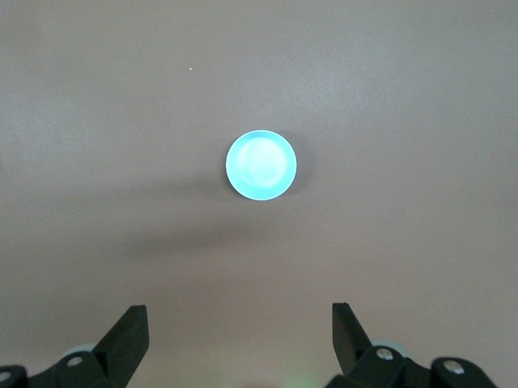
Q: the blue bowl how wide
Give it in metres. No need to be exact. Digits only.
A: 0.12
